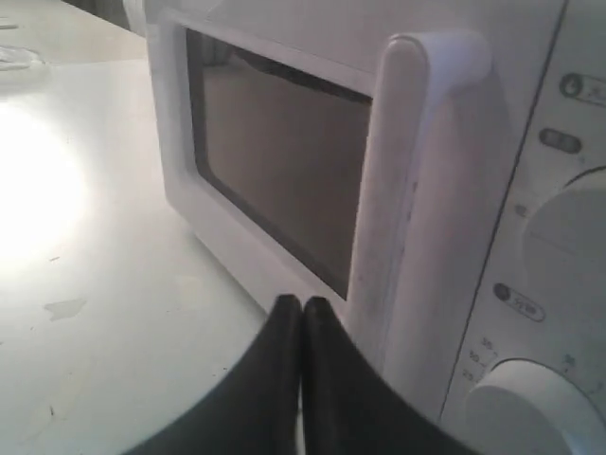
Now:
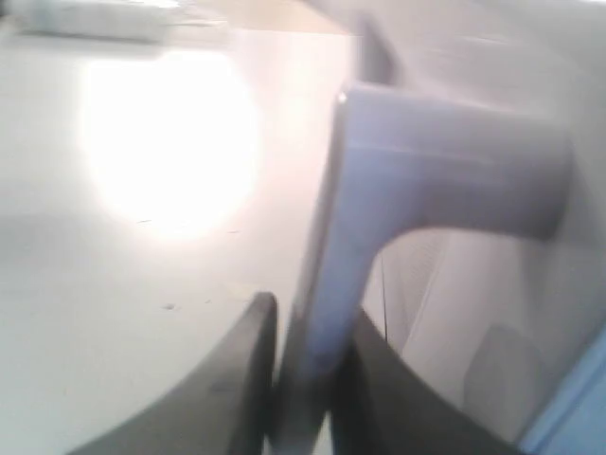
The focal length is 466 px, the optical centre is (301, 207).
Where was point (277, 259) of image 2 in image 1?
[107, 265]
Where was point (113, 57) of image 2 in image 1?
out of view
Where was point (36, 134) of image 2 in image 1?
out of view
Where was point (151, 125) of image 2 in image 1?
out of view
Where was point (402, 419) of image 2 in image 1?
on the gripper
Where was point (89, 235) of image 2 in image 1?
out of view
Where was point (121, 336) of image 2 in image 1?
out of view
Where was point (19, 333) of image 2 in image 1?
out of view
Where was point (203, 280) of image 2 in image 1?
[32, 305]
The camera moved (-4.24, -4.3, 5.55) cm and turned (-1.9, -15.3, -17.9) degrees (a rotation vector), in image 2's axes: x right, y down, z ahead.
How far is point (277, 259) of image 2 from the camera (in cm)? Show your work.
Match in image 1: (107, 265)
Lens distortion: small
With the camera's turn undone = (107, 265) rotated by (1.9, 15.3, 17.9) degrees = (234, 207)
Parallax in y = 207 - 259 = -52 px
Pixels from centre = 207 - 207 = 0 px
Depth = (focal length * move down - pixels from centre * move ahead) / parallax = (466 * (-4.3) - 0 * 5.55) / (-52) = (-2003.8 - 0) / (-52) = -2003.8 / (-52) = 38.5 cm
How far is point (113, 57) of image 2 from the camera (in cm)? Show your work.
Match in image 1: out of view, so can't triangulate
Depth by eye ~ 75.6 cm
